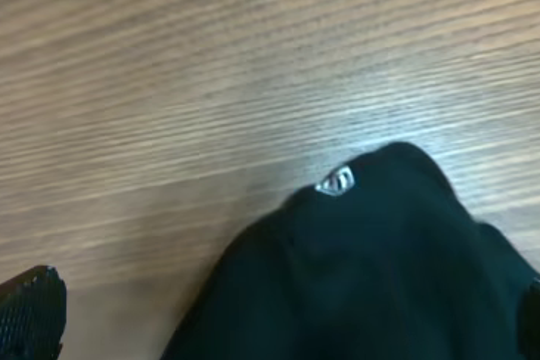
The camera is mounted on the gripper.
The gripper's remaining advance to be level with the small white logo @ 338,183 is 12.1 cm.
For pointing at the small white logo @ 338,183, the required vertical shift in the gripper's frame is down.
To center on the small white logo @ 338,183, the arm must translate right.
